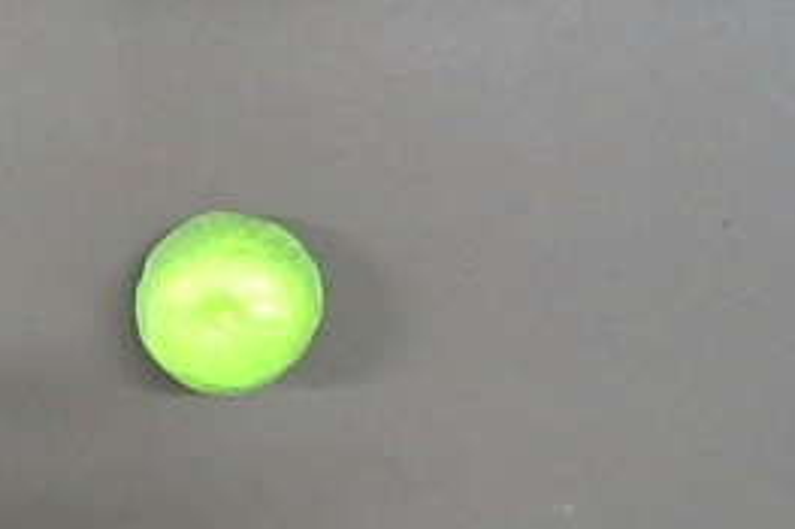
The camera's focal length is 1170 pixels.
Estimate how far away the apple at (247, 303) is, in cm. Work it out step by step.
Real size ~ 7.5 cm
Edges: (134, 303), (324, 303)
Size in the image = 324 - 134 = 190 px
Depth = focal length * real size / size in the image = 1170 * 7.5 / 190 = 46.2 cm
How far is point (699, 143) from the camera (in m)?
0.498
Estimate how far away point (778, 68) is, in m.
0.490
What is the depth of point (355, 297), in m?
0.517
